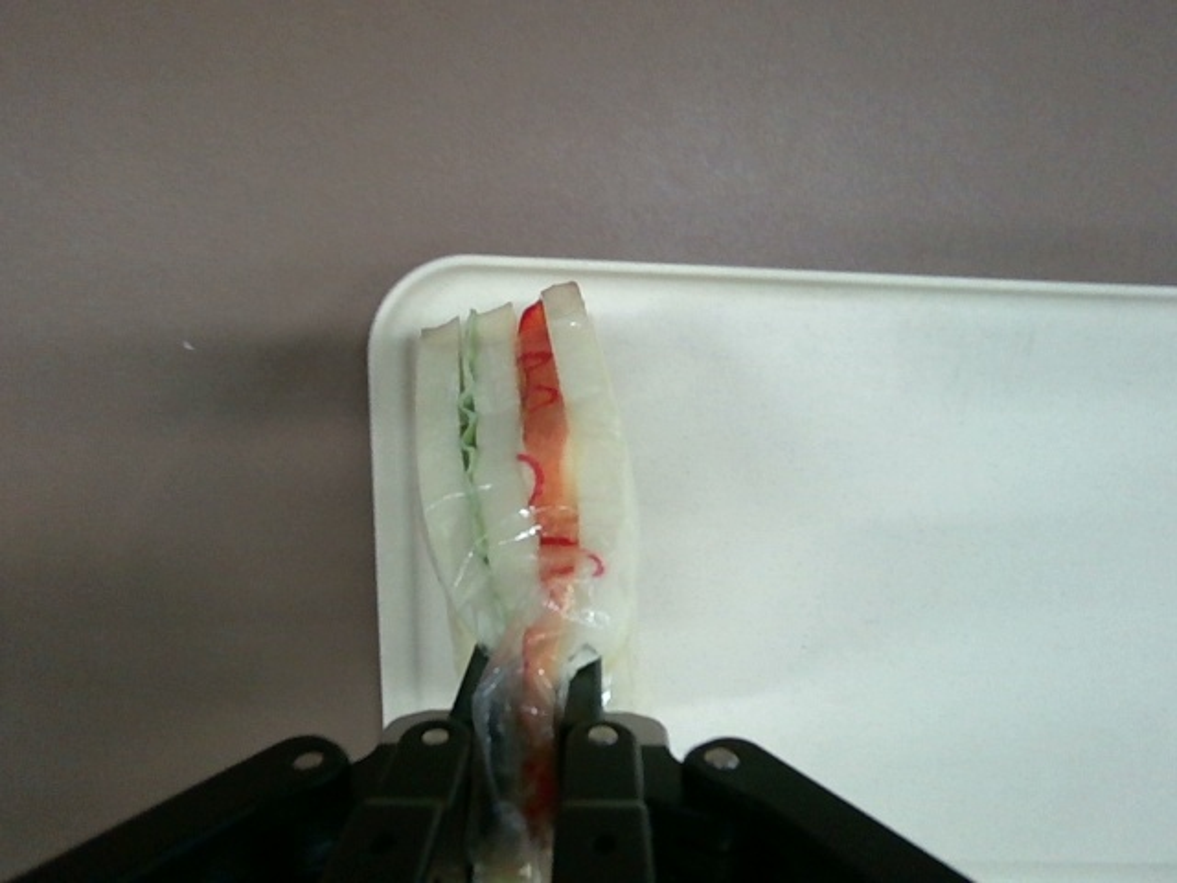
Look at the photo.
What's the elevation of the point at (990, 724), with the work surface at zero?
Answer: 0.0 cm
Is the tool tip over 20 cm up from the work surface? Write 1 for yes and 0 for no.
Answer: 0
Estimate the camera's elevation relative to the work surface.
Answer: 25.7 cm
